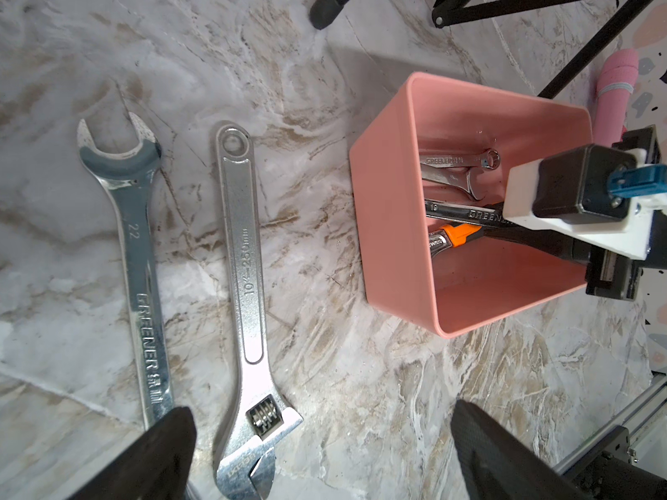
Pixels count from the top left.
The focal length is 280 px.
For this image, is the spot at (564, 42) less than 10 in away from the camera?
No.
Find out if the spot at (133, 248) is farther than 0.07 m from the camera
Yes.
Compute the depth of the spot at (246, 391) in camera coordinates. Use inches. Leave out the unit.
7.3
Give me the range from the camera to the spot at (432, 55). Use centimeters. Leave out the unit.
30.6
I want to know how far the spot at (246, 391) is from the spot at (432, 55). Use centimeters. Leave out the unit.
34.7
